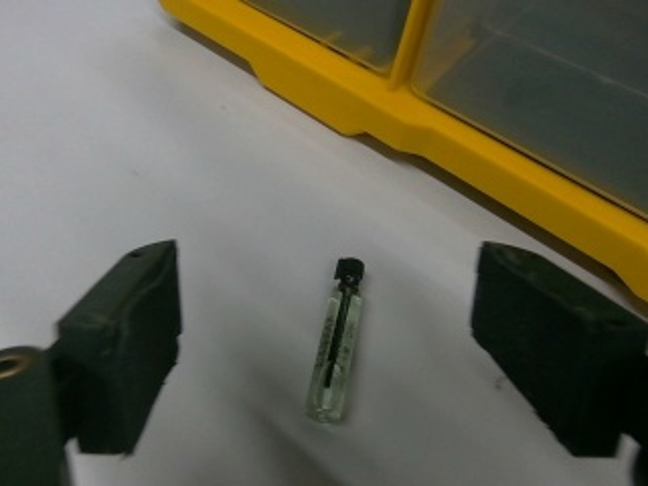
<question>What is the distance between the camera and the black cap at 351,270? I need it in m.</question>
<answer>0.146 meters</answer>
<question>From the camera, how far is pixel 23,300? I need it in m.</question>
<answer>0.131 meters</answer>
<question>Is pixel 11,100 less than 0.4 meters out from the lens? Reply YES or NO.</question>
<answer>YES</answer>
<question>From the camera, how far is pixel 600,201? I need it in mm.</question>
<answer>149 millimeters</answer>
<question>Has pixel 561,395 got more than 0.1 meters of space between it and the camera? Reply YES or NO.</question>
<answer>NO</answer>
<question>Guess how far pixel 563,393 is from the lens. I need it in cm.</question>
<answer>7.6 centimeters</answer>
